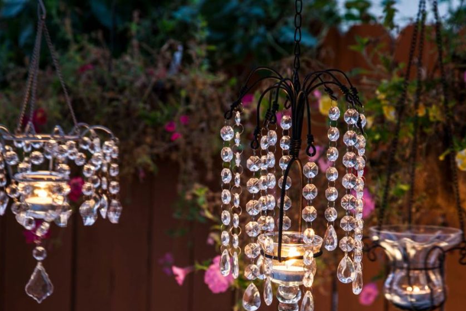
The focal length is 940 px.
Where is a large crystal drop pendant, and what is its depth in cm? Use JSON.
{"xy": [39, 284], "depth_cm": 113.7}
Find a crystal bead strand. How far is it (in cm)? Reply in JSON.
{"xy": [359, 210], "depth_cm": 94.2}
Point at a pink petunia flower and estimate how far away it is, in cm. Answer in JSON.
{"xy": [217, 278], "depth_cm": 130.8}
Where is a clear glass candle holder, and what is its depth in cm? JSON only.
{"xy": [415, 264], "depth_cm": 114.8}
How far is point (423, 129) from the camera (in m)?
1.25
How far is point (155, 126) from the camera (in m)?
1.47
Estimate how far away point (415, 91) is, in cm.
124.6
